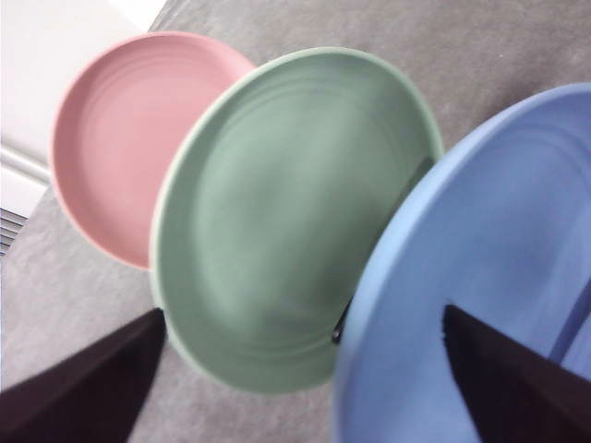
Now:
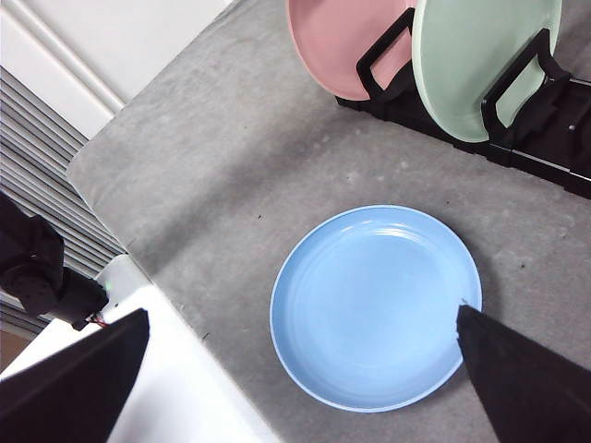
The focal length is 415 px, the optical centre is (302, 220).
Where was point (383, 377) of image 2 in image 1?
out of view
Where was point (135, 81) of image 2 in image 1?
hidden
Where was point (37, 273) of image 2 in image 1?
out of view
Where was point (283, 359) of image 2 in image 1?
out of view
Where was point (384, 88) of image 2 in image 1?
hidden
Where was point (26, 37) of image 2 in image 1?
out of view
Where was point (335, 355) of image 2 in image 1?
out of view
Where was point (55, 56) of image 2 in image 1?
out of view
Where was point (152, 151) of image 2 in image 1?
[37, 306]
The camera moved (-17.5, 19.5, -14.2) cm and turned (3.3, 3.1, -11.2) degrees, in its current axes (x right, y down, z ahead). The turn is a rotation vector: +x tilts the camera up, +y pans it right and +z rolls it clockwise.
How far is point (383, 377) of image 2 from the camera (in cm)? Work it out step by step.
Match in image 1: out of view, so can't triangulate
Depth by eye ≈ 35.9 cm
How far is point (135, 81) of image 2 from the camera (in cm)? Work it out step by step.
Match in image 1: hidden, so can't triangulate
Depth by eye ≈ 148.0 cm
